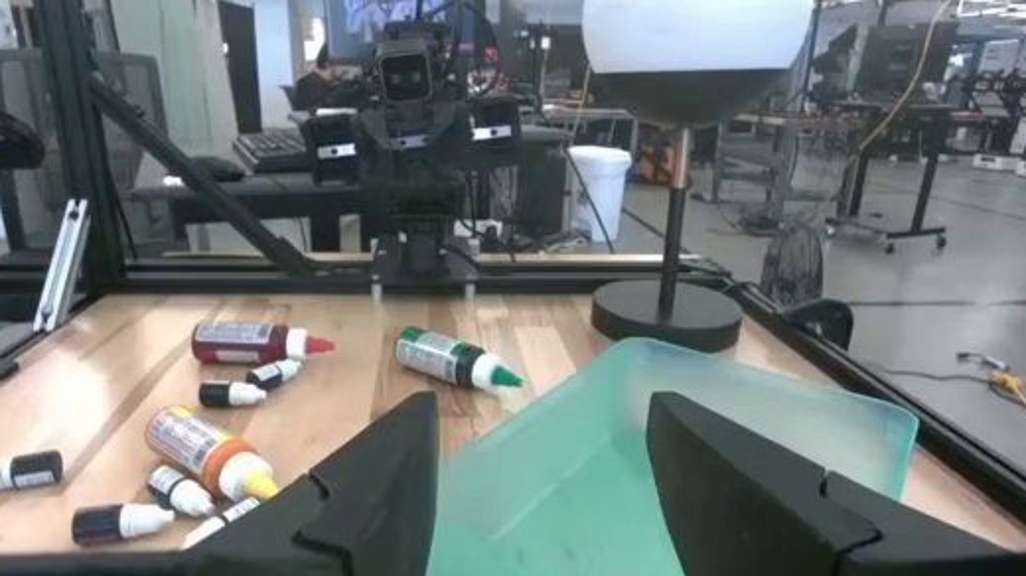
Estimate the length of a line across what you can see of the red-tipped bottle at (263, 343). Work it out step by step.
True size ≈ 11.8 cm
Edge pixels: (192, 343), (332, 343)
Apparent size = 332 - 192 = 140 px
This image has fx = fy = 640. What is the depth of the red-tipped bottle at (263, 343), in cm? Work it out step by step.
Depth = focal length · true size / apparent size = 640 · 11.8 / 140 = 53.9 cm
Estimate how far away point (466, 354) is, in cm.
52.5
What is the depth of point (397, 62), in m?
0.56
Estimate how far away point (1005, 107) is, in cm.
413.9
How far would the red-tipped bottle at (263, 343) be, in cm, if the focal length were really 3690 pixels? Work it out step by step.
Depth = focal length · true size / apparent size = 3690 · 11.8 / 140 = 311.0 cm
